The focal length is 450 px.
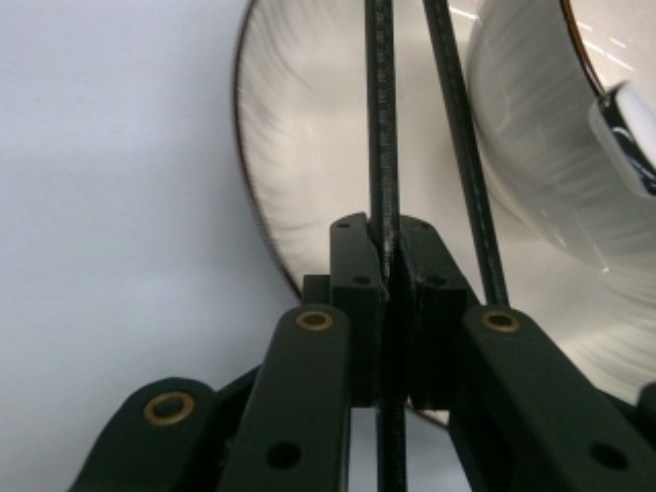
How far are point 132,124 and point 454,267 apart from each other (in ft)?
0.34

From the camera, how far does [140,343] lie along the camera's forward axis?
118 mm

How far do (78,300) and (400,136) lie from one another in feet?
0.36

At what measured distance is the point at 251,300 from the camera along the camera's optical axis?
130mm

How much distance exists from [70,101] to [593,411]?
0.14 m

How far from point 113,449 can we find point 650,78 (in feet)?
0.67

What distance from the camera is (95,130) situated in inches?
5.00

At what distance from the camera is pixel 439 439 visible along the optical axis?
0.458ft

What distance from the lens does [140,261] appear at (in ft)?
0.40

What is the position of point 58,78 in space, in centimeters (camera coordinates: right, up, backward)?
(-7.7, 4.8, -12.7)

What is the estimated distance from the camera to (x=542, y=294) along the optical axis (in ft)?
0.52

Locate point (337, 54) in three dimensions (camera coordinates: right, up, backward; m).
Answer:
(0.003, 0.065, -0.149)

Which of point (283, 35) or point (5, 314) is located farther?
point (283, 35)

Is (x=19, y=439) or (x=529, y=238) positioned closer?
(x=19, y=439)

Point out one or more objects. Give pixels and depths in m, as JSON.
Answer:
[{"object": "white plate", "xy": [310, 185], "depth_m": 0.136}]

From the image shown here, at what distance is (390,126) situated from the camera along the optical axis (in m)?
0.10

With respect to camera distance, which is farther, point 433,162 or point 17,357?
point 433,162

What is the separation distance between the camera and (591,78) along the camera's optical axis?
0.286 ft
